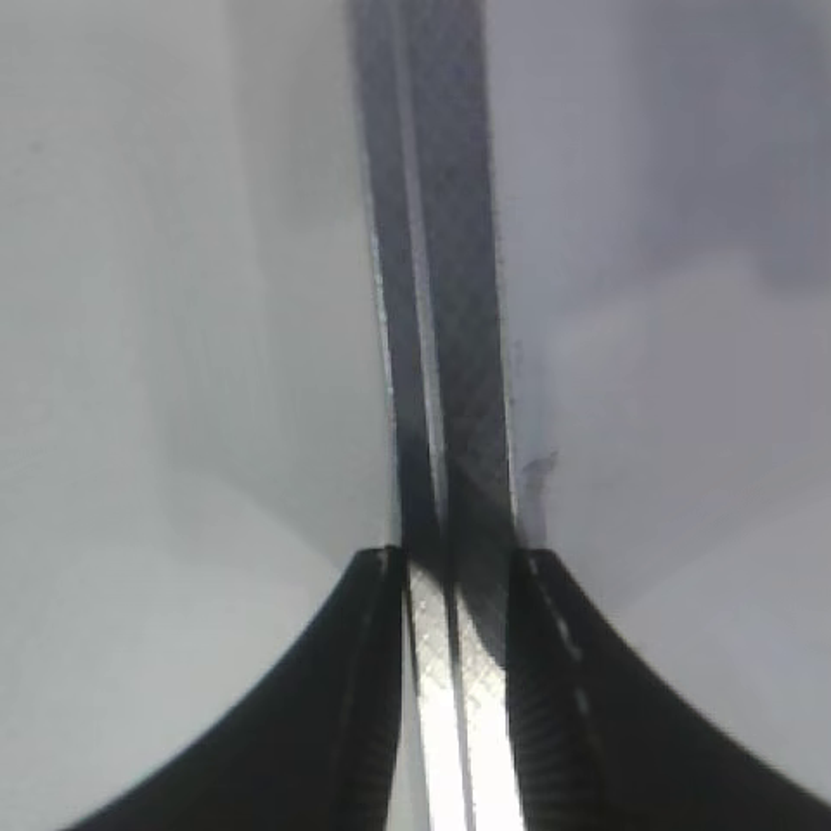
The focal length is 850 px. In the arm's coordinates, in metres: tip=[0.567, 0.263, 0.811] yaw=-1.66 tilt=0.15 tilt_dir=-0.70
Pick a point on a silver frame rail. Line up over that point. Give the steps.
Silver frame rail: pixel (431, 347)
Spot straight below the gripper: (448, 576)
Offset right in the picture: about -0.003 m
Offset up in the picture: about 0.036 m
Picture right, in the arm's axes = (cos(yaw), sin(yaw)) = (cos(-1.66), sin(-1.66)) = (-0.089, -0.996)
Picture up, in the arm's axes = (-sin(yaw), cos(yaw)) = (0.996, -0.089)
Move = offset right * picture right + offset up * picture up = -0.003 * (-0.089, -0.996) + 0.036 * (0.996, -0.089) = (0.036, 0.000) m
New position = tip + move = (0.567, 0.263) + (0.036, 0.000) = (0.603, 0.263) m
Length of the move = sqrt(0.036^2 + 0.000^2) = 0.036 m
Lined up to begin with (within 0.02 m)? 0.036 >= 0.02, so no
